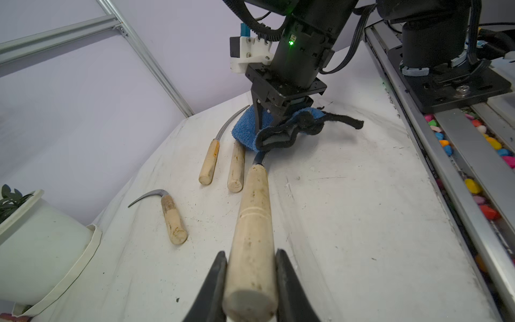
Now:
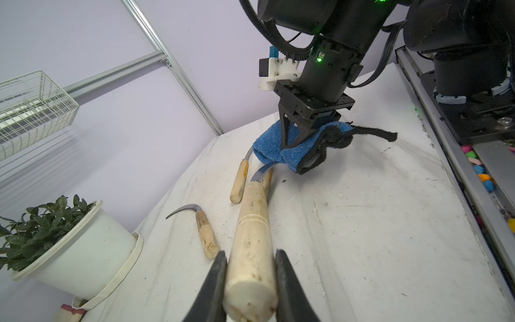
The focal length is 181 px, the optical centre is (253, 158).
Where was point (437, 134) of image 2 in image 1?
[402, 105]
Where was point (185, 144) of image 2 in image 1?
[150, 126]
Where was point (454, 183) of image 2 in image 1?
[418, 150]
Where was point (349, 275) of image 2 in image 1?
[321, 246]
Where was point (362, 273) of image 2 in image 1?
[334, 242]
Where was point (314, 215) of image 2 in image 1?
[287, 191]
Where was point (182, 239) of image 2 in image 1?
[146, 227]
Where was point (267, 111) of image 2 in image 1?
[240, 90]
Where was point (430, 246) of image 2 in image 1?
[398, 210]
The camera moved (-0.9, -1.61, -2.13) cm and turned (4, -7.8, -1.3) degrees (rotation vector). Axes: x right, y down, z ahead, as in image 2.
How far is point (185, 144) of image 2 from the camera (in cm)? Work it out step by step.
Match in image 1: (150, 126)
Lens distortion: small
With the camera's turn undone = (150, 126) rotated by (-4, 7.8, 1.3) degrees = (182, 139)
Parallax in y = 139 - 144 = -5 px, too small to triangulate
Estimated depth: about 78.3 cm
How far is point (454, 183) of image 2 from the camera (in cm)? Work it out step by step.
Match in image 1: (418, 150)
Lens distortion: small
With the camera's turn undone = (418, 150) rotated by (-4, 7.8, 1.3) degrees = (470, 167)
Parallax in x = 470 - 454 = 16 px
Pixels from centre = 470 - 253 = 217 px
Depth = (focal length * move right - pixels from centre * move ahead) / parallax = (181 * (-0.9) - 217 * (-2.13)) / 16 = (-162.9 - (-462.21)) / 16 = 299.31 / 16 = 18.7 cm
